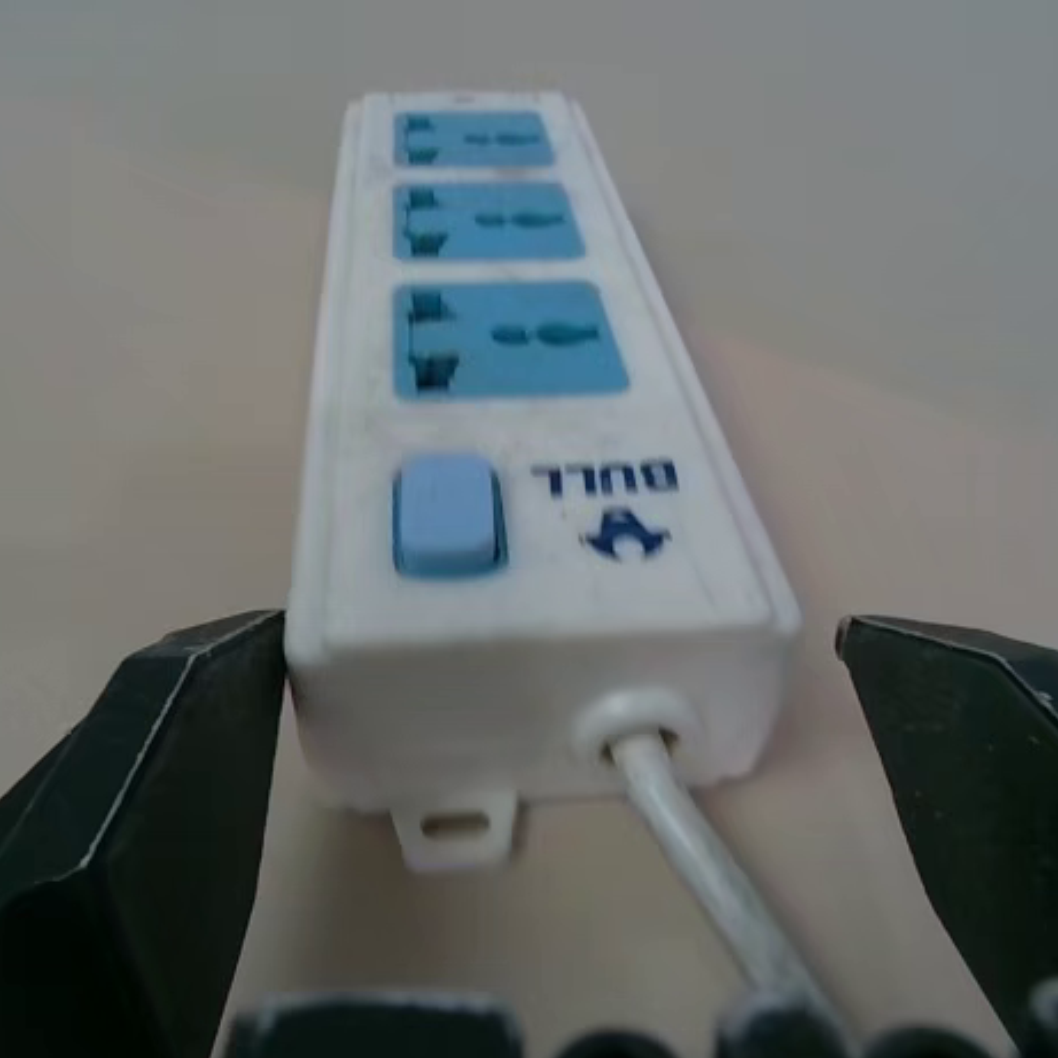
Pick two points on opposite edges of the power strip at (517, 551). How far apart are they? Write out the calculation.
Real size: about 5.7 cm
Opposite edges: (294, 565), (768, 537)
Apparent size = sqrt((768 - 294)^2 + (565 - 537)^2) = 475 px
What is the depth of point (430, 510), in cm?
10.2
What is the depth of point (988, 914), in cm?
7.6
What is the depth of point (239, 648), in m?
0.088
